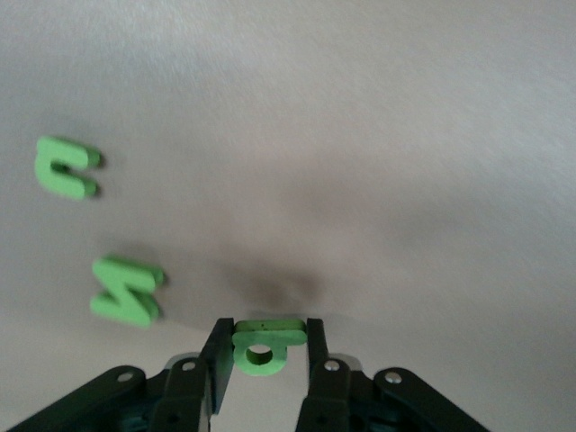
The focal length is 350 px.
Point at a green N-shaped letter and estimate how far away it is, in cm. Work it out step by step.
Location: (130, 283)
Edges: (118, 320), (133, 261)
Size in the image = √((133 - 118)² + (320 - 261)²) = 61 px
Physical size ≈ 3.1 cm
Distance = focal length · physical size / size in the image = 350 · 3.1 / 61 = 17.8 cm
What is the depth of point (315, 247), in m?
0.159
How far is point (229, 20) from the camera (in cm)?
13.6
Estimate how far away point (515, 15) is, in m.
0.125
